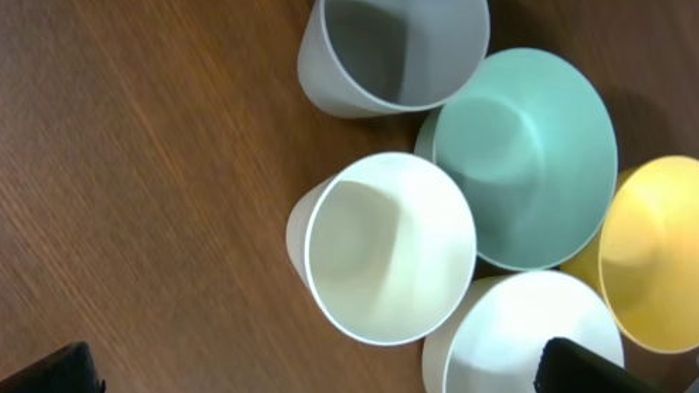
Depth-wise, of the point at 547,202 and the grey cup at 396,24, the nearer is the grey cup at 396,24.
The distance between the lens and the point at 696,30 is 369 millimetres.
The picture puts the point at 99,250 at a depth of 227 millimetres.
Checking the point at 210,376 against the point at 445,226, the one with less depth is the point at 445,226.
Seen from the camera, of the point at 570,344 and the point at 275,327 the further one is the point at 275,327.
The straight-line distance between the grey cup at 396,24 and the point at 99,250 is 194 millimetres.
